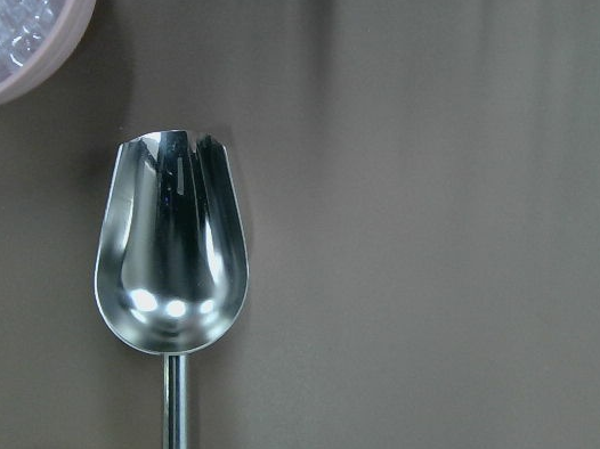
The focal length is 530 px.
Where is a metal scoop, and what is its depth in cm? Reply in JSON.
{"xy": [172, 258], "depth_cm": 34.0}
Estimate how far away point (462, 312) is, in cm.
38.0
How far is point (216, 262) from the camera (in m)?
0.343
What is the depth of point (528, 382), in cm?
38.6
